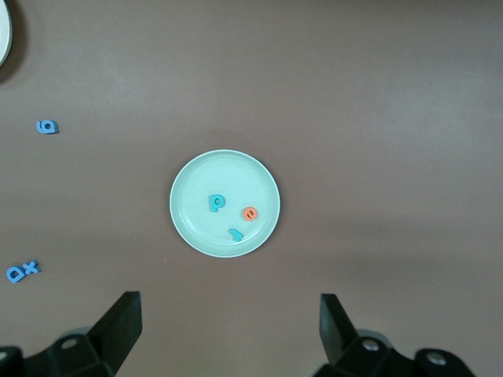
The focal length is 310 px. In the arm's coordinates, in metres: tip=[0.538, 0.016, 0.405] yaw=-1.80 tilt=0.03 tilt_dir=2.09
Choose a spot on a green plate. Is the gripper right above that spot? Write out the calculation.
Green plate: pixel (197, 184)
Where the gripper would land: (250, 192)
Offset right in the image ≈ -0.097 m
Offset up in the image ≈ 0.018 m
Image right, in the arm's axes = (cos(yaw), sin(yaw)) = (cos(-1.80), sin(-1.80)) = (-0.227, -0.974)
Image up, in the arm's axes = (-sin(yaw), cos(yaw)) = (0.974, -0.227)
Move = offset right * image right + offset up * image up = -0.097 * (-0.227, -0.974) + 0.018 * (0.974, -0.227) = (0.040, 0.090) m
Target = tip + move = (0.538, 0.016) + (0.040, 0.090) = (0.578, 0.106) m
Distance to move = sqrt(0.040^2 + 0.090^2) = 0.098 m
Lined up (within 0.02 m)? 0.098 >= 0.02, so no
